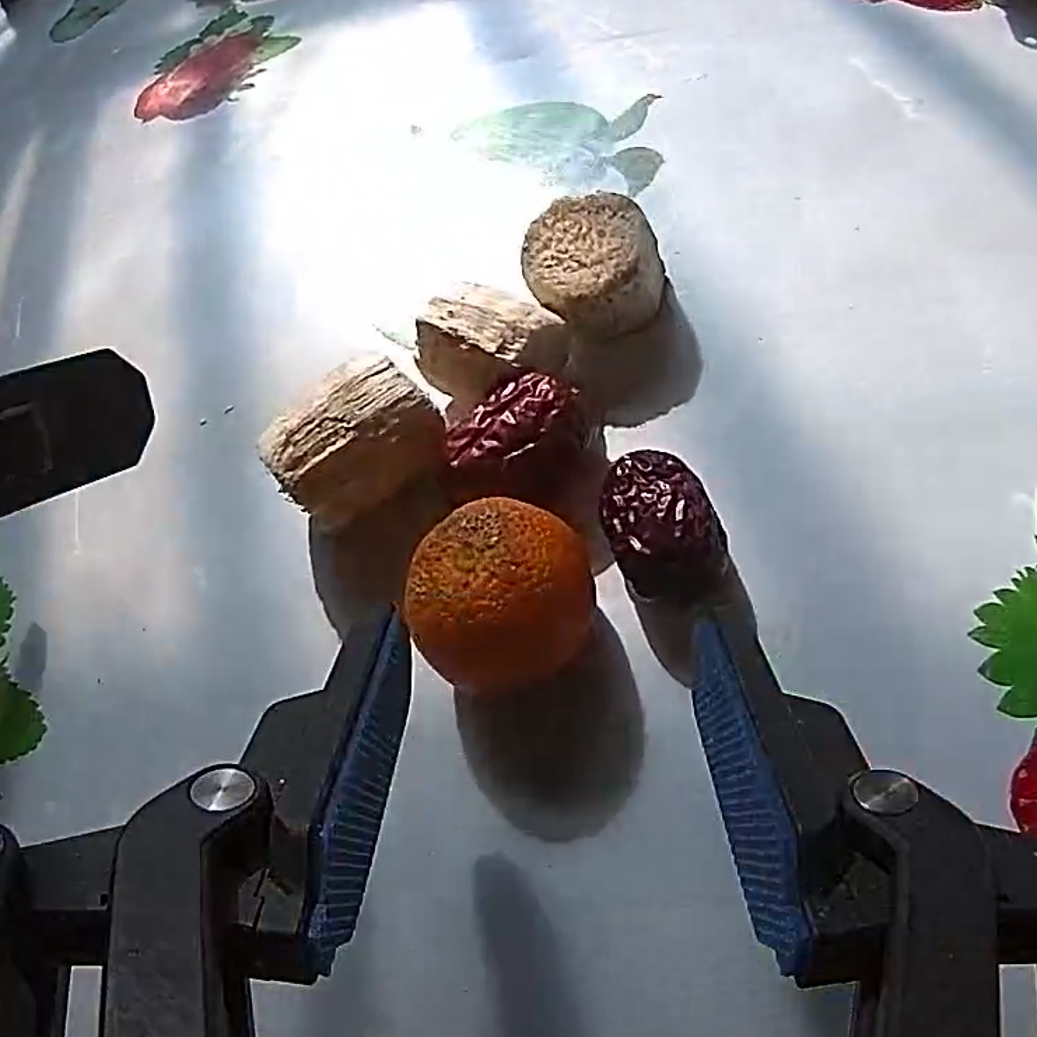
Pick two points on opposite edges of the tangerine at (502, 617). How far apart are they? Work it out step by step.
Actual span ≈ 3.0 cm
Endpoints: (476, 499), (517, 685)
Span in pixels = √((517 − 476)² + (685 − 499)²) = 190 px
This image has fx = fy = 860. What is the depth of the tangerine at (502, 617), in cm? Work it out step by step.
Depth = focal length × actual span ÷ span in pixels = 860 × 3.0 ÷ 190 = 13.6 cm
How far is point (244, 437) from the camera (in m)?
0.19
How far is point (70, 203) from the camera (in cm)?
27.3
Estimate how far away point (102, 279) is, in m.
0.24
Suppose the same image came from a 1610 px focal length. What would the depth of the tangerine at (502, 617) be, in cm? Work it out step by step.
Depth = focal length × actual span ÷ span in pixels = 1610 × 3.0 ÷ 190 = 25.4 cm
